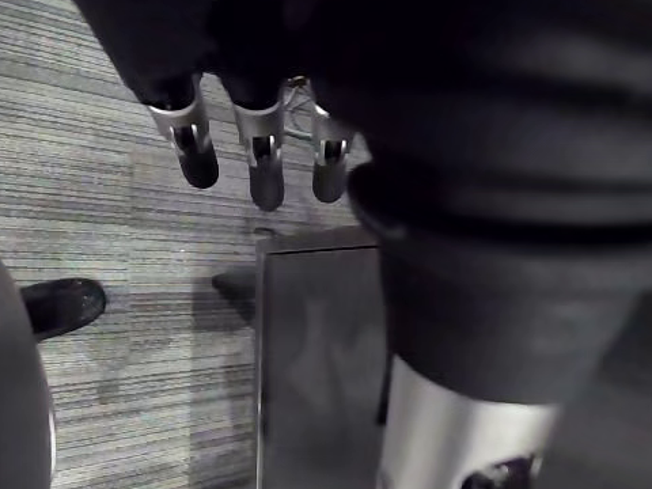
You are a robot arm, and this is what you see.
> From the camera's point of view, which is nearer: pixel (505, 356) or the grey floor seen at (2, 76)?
Pixel (505, 356).
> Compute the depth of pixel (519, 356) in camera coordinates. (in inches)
About 2.8in.
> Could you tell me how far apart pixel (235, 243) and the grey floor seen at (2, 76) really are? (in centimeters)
About 34.6cm.
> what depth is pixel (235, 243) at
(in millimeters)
About 615mm.
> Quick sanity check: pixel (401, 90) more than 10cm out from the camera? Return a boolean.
False
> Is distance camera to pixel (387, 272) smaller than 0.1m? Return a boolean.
True
